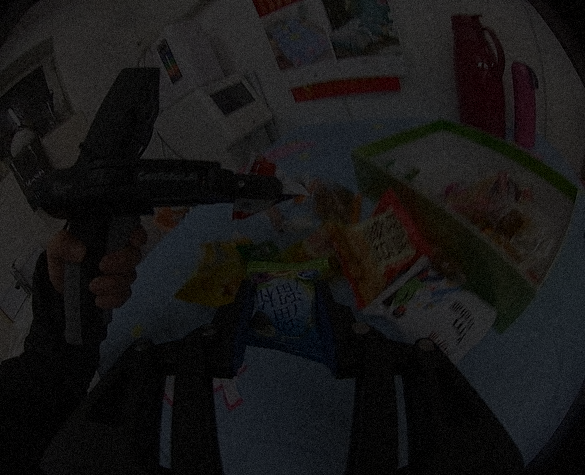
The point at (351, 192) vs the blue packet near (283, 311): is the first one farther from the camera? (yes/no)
yes

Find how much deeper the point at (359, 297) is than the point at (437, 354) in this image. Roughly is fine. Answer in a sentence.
The point at (359, 297) sits 122 mm further back.

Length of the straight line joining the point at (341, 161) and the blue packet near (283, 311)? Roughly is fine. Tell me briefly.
Looks like 405 mm.

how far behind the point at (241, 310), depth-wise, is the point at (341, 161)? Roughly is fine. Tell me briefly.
Around 355 mm, I think.

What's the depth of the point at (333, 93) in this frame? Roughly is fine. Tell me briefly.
About 622 mm from the camera.

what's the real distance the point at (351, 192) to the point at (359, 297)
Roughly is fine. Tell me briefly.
168 mm

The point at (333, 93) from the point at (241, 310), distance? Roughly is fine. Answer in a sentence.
The distance is about 739 mm.

